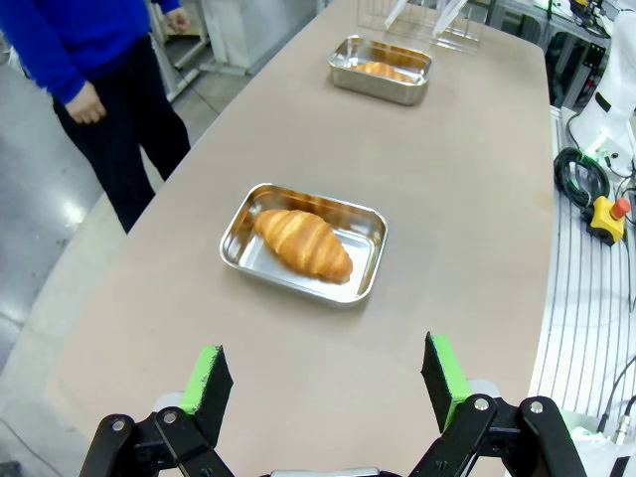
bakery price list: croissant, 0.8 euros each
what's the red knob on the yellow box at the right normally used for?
stopping the machine in an emergency
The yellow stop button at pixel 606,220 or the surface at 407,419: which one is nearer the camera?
The surface at 407,419.
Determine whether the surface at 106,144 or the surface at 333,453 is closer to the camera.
The surface at 333,453.
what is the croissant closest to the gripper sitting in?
a shiny metal tray
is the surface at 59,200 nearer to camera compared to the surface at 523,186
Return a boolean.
False
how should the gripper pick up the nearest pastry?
grip it gently around the middle so it doesn't get crushed.
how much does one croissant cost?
0.8 euros
